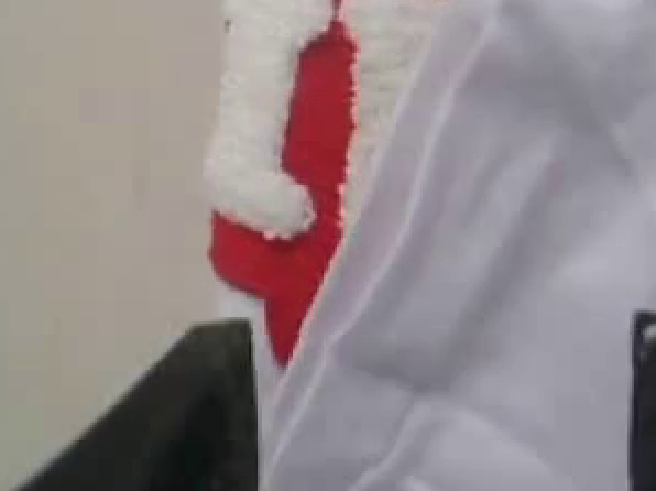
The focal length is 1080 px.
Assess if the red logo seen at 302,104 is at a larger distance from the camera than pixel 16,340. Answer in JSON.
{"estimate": false}
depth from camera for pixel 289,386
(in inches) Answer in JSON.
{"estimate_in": 7.7}
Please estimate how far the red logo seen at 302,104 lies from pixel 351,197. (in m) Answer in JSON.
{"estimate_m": 0.017}
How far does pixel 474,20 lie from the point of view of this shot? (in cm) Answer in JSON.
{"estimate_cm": 16.5}
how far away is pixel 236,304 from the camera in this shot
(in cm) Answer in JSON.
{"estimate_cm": 19.5}
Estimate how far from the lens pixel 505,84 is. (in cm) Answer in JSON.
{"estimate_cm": 16.7}
